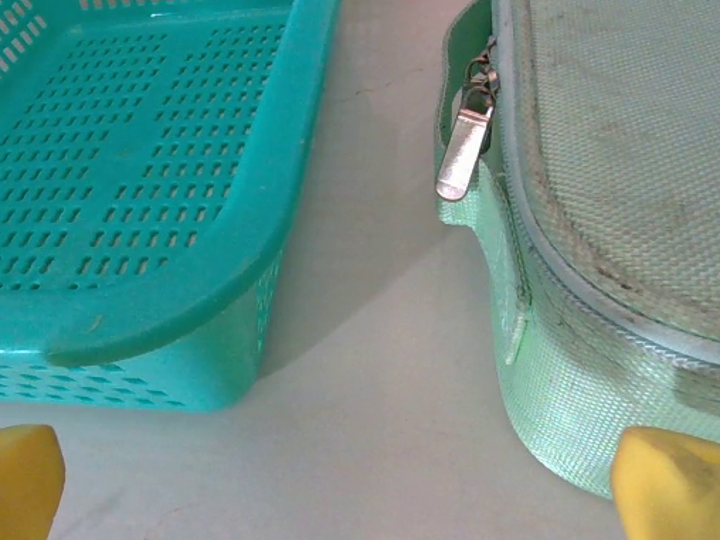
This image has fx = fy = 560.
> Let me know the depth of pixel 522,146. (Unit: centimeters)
12.7 centimeters
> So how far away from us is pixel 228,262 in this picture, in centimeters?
9.1 centimeters
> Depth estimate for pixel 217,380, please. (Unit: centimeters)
15.7 centimeters
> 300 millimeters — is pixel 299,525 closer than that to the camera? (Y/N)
Y
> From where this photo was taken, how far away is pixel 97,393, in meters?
0.165 meters
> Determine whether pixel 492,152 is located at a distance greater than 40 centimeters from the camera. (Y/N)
N
